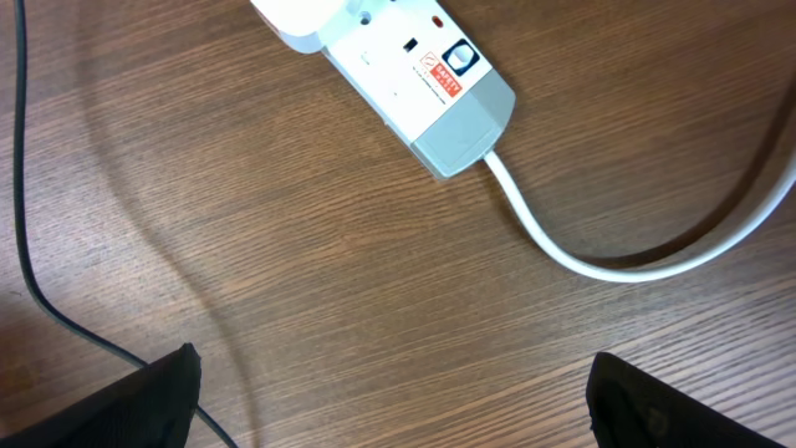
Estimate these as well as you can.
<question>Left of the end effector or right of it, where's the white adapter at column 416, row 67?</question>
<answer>right</answer>
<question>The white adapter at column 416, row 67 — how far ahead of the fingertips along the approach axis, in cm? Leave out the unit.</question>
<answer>16.2</answer>
